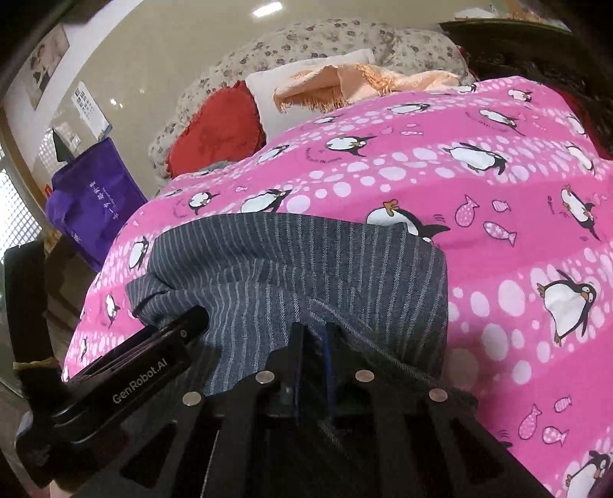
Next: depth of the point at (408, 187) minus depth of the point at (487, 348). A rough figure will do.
5 cm
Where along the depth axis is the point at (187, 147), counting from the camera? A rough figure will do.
62 cm
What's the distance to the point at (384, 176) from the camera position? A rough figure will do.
16 cm
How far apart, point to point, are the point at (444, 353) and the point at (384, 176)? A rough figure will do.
13 cm
